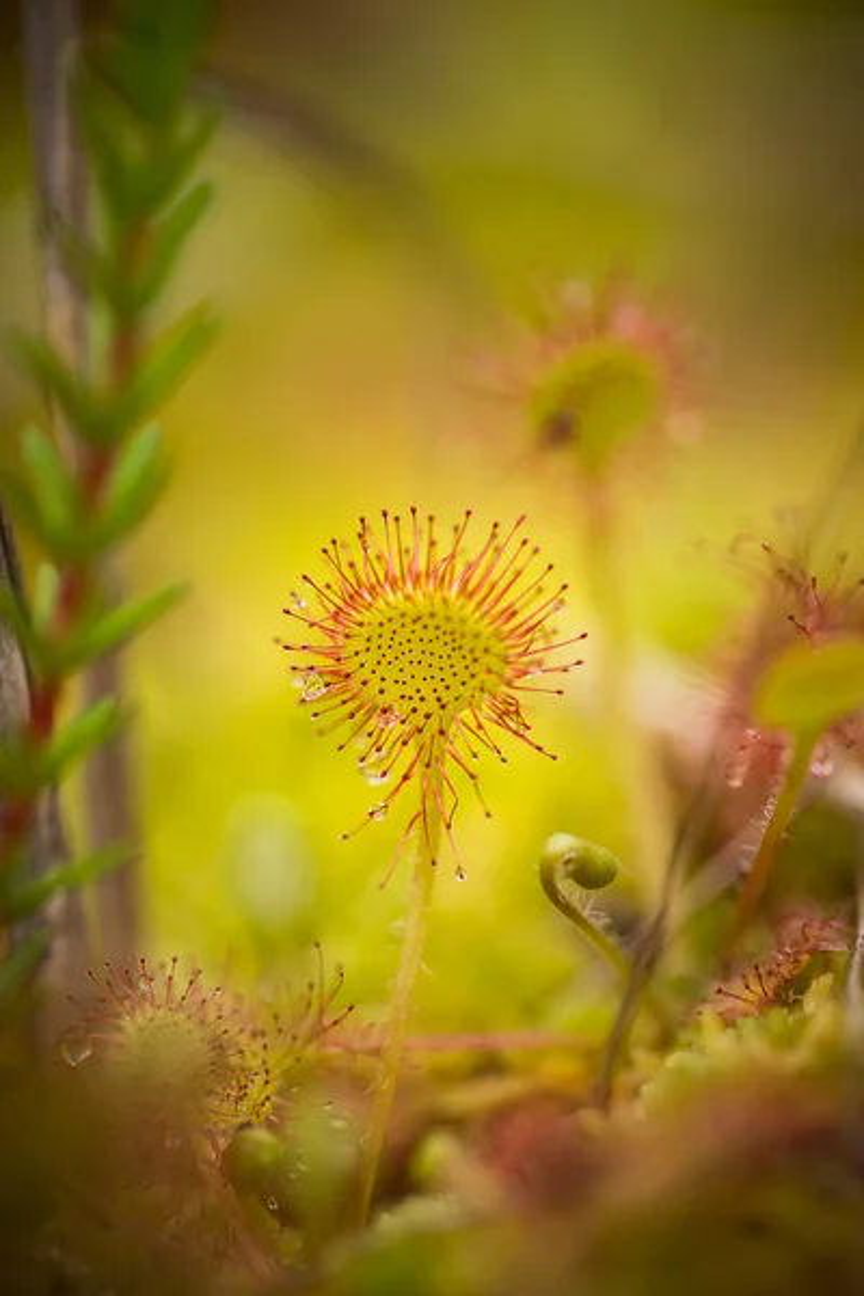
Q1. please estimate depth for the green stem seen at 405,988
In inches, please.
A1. 3.2 inches.

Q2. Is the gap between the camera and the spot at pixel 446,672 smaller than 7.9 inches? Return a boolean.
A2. True

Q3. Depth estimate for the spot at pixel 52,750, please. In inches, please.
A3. 3.2 inches.

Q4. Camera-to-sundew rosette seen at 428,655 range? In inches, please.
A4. 3.4 inches.

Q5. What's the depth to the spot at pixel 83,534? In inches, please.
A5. 3.1 inches.

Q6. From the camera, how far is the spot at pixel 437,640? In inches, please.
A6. 3.4 inches.

